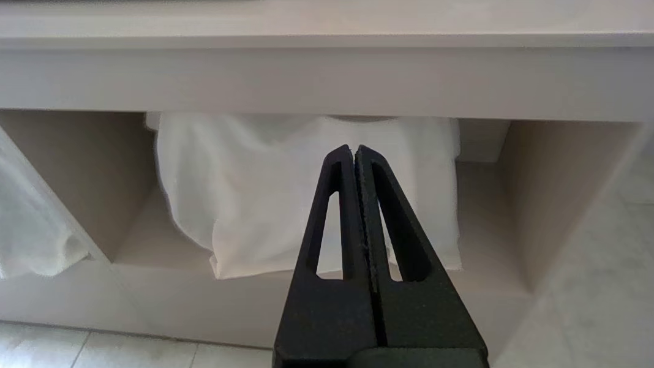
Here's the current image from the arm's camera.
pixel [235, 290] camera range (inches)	32.6
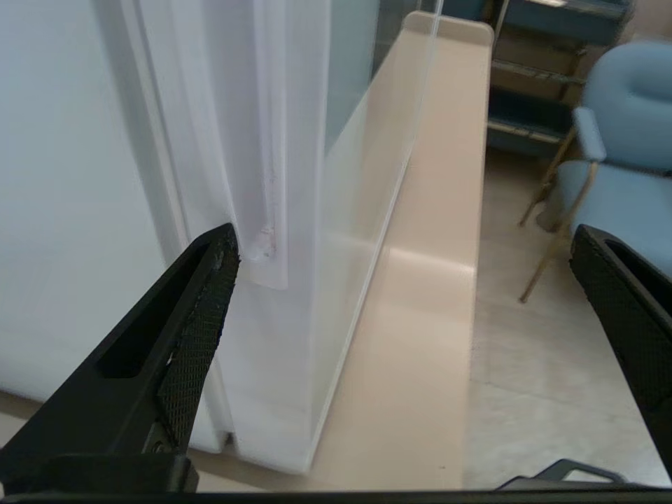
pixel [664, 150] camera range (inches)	58.7
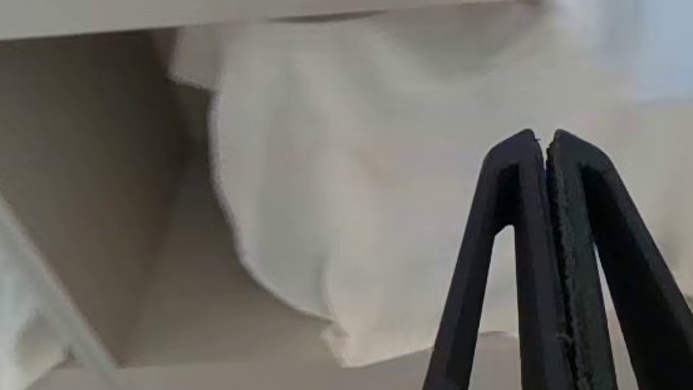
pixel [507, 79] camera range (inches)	26.7
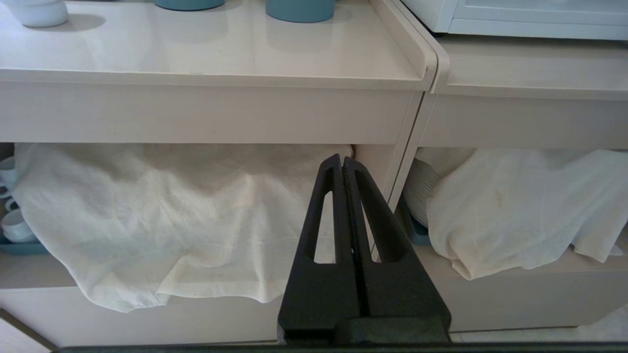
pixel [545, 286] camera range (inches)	33.2
